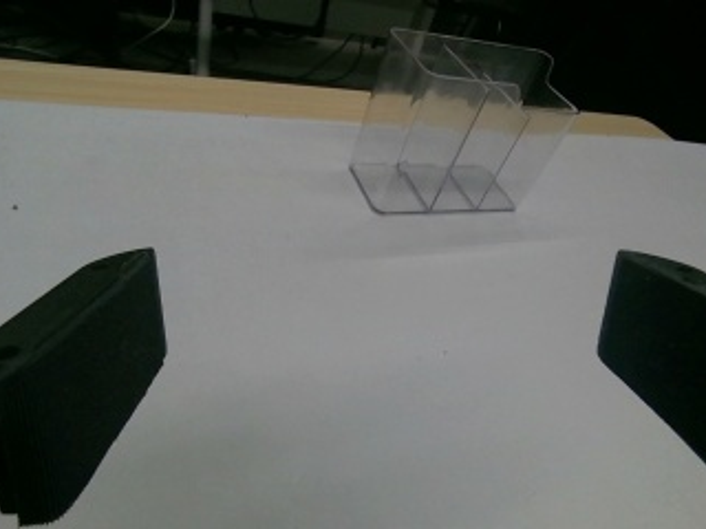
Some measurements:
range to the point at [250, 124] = 36.6 cm
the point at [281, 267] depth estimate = 27.2 cm
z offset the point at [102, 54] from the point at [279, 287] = 136.8 cm
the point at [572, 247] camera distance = 36.4 cm
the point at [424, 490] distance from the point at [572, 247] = 23.7 cm
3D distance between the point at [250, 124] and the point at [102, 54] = 160.8 cm
